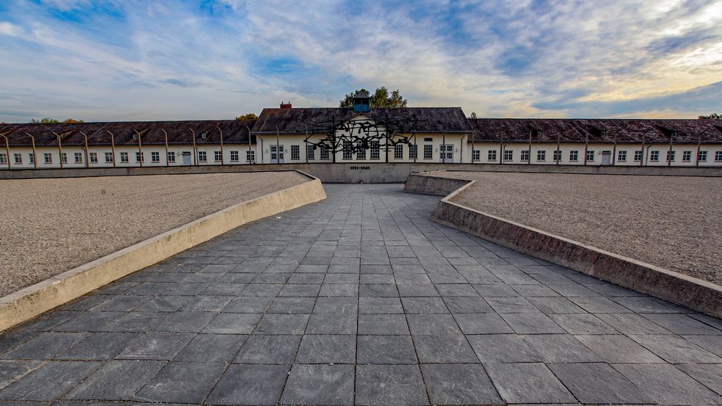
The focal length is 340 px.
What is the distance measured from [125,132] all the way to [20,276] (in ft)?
154

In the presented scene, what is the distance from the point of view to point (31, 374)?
2461 millimetres

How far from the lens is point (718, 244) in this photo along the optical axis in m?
4.84

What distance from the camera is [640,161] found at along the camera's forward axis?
38656 millimetres

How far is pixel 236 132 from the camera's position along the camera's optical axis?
41.8 metres

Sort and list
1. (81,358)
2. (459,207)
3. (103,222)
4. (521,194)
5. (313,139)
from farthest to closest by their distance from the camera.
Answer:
1. (313,139)
2. (521,194)
3. (459,207)
4. (103,222)
5. (81,358)

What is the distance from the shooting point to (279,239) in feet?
22.2

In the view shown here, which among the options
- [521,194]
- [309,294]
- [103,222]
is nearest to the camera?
[309,294]

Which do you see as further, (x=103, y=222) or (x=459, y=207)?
(x=459, y=207)

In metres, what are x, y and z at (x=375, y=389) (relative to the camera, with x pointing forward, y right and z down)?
(2.31, 0.10, 1.27)

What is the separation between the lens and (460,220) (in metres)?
7.78

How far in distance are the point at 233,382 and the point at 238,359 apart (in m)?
0.29

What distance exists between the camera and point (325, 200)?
47.8ft

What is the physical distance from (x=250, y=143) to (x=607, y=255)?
35820 mm

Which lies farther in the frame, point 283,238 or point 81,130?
point 81,130

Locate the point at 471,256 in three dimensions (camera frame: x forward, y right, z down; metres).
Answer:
(5.57, 1.82, 0.88)

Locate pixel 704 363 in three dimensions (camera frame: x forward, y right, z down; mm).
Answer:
(2621, 2648, 1236)

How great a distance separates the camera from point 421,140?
131 ft

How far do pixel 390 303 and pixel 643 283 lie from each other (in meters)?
3.00

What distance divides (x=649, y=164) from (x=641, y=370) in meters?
49.0

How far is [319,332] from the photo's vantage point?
306 centimetres

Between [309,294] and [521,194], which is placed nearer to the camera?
[309,294]

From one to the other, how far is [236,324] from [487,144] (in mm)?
41921
